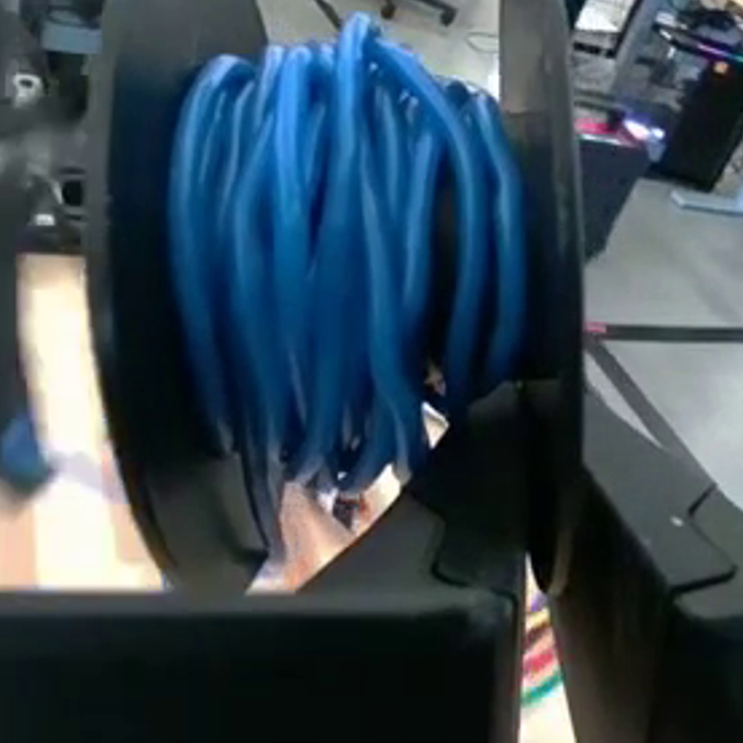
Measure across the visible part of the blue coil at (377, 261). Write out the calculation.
Physical size ≈ 4.1 cm
Opposite edges: (183, 321), (522, 218)
Size in pixels = √((522 - 183)² + (321 - 218)²) = 354 px
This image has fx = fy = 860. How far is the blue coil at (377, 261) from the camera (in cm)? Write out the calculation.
Depth = focal length × physical size / size in pixels = 860 × 4.1 / 354 = 10.0 cm
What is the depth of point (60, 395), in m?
0.411
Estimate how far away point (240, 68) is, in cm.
10.7
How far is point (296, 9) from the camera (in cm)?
339.6
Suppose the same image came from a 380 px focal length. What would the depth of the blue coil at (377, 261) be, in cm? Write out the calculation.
Depth = focal length × physical size / size in pixels = 380 × 4.1 / 354 = 4.4 cm
